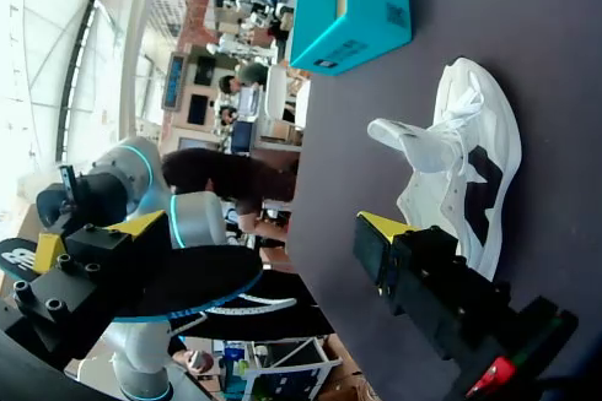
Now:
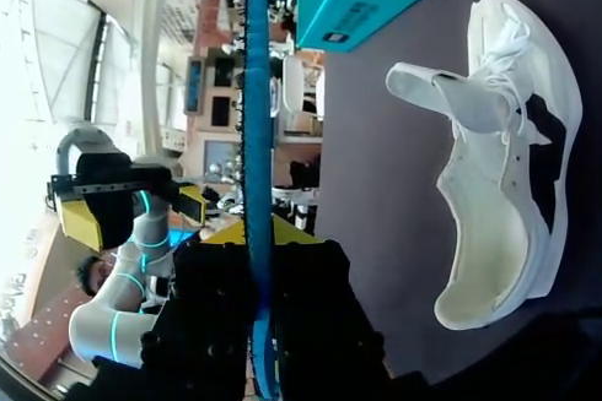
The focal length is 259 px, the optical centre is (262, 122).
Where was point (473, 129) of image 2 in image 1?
[422, 171]
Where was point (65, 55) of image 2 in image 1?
[50, 36]
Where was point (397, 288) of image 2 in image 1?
[361, 287]
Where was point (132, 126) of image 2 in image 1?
[107, 116]
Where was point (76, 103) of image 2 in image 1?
[55, 86]
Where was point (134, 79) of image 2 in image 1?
[115, 68]
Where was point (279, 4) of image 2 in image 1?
[268, 10]
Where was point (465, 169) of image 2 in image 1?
[418, 194]
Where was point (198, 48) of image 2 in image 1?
[182, 44]
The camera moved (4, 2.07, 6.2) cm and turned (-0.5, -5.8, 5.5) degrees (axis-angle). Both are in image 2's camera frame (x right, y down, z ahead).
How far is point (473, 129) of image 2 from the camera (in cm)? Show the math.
Match in image 1: (422, 171)
Lens distortion: too large to triangulate
Depth by eye ≈ 10.2 cm
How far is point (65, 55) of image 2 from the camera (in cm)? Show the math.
Match in image 1: (50, 36)
Lens distortion: too large to triangulate
Depth by eye ≈ 566.0 cm
